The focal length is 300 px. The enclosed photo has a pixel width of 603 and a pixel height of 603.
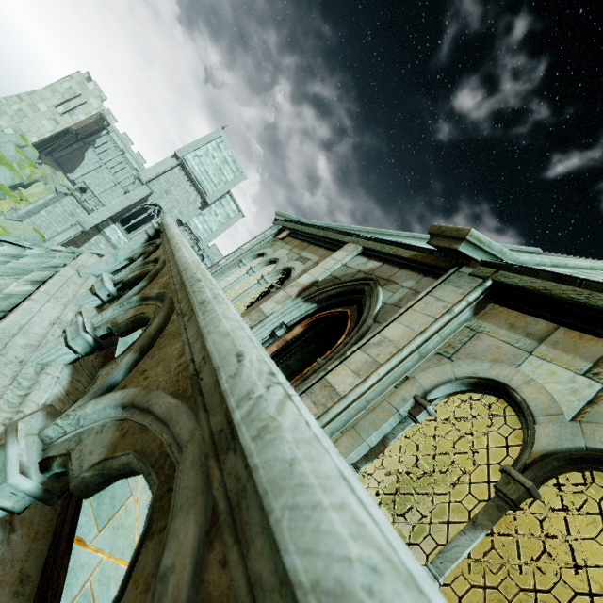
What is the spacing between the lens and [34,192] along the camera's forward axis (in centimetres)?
3959

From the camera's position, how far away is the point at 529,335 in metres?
3.07

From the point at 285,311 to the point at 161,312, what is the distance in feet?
13.5

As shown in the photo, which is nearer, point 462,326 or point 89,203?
point 462,326

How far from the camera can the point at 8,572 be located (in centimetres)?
87

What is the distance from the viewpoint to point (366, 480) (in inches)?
112

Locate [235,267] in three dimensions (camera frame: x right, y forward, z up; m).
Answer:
(-1.99, 9.02, 1.03)

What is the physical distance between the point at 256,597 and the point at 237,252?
9548mm

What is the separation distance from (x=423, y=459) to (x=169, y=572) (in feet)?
56.4

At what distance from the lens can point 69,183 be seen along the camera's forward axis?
52.4 meters

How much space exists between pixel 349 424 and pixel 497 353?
5.52ft

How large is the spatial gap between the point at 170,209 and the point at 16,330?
31904mm

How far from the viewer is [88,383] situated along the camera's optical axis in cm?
181

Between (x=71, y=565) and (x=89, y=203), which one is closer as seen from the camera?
(x=71, y=565)

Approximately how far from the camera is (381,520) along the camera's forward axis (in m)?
0.29

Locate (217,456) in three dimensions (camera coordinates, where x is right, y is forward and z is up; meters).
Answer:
(-0.15, 0.55, -0.28)

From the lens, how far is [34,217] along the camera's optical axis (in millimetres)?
26359

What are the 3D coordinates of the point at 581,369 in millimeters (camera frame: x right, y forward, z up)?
(2426, 2609, -591)

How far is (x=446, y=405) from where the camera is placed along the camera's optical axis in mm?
3027

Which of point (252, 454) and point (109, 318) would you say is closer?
point (252, 454)

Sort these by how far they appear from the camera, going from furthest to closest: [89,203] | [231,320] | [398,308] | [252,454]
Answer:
[89,203] > [398,308] > [231,320] > [252,454]

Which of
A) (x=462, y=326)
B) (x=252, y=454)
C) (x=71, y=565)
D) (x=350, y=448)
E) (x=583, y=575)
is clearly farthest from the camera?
(x=583, y=575)

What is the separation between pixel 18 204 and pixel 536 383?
160 ft
